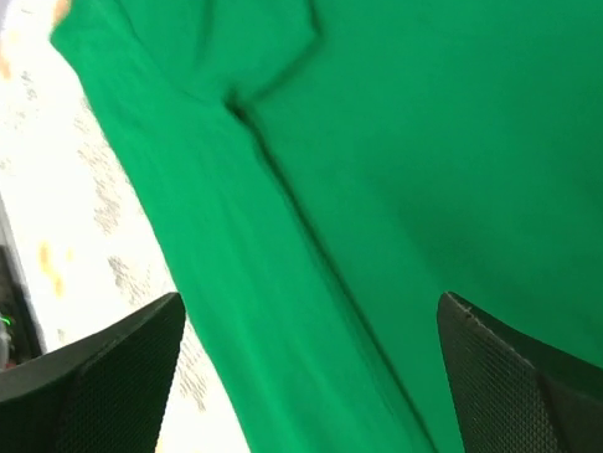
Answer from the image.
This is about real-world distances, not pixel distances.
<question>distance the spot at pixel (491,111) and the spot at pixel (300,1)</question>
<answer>The distance is about 12.2 centimeters.</answer>
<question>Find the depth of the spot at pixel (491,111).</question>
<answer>Around 19.1 centimeters.</answer>
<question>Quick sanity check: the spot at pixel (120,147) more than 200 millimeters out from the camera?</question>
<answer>yes</answer>
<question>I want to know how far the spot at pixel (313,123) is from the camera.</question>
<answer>24.9 centimeters from the camera.</answer>
